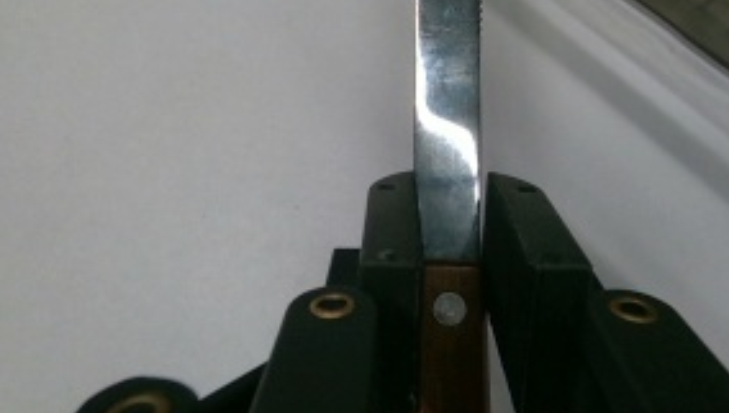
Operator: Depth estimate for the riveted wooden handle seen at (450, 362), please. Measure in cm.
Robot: 8.3
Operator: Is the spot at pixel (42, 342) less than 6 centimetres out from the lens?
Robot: no
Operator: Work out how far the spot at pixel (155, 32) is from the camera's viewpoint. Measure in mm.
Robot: 169
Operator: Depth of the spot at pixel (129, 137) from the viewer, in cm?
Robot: 15.6
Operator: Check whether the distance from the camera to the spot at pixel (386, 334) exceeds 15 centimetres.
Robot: no
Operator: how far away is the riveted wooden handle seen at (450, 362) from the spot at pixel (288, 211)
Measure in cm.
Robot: 7.1
